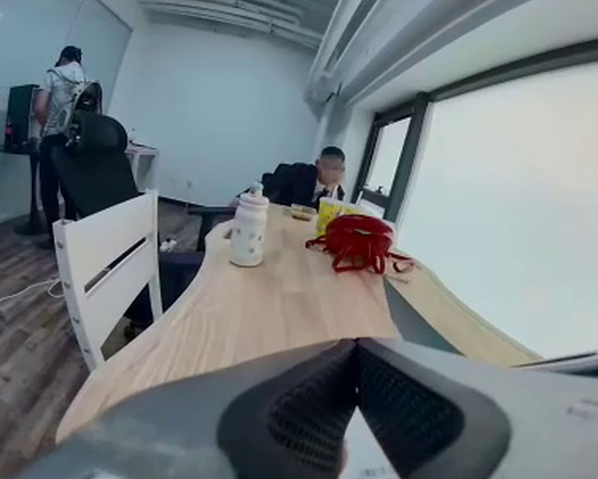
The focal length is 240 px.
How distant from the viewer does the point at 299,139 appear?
3.219 meters

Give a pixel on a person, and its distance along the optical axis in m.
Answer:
(330,171), 1.481 m

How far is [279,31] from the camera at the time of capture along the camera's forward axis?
99.36 inches

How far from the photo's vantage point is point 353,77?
2035 mm

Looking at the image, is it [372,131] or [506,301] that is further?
[372,131]

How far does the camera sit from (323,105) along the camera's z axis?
3064 mm

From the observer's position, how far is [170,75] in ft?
9.184

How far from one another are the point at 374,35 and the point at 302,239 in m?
1.447

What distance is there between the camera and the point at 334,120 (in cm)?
275.6

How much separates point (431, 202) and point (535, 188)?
69.9 cm

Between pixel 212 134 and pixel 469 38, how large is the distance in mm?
3171

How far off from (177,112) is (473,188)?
11.766 feet

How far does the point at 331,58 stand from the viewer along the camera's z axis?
6.386 ft

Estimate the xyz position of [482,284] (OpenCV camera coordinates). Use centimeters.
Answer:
(81.1, 22.2, 88.0)

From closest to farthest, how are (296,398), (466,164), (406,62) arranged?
(296,398) < (466,164) < (406,62)

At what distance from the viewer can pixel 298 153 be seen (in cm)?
327.6

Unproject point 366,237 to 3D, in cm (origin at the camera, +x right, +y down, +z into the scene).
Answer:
(18.6, -0.3, 64.5)

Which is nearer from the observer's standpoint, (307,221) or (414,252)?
(307,221)
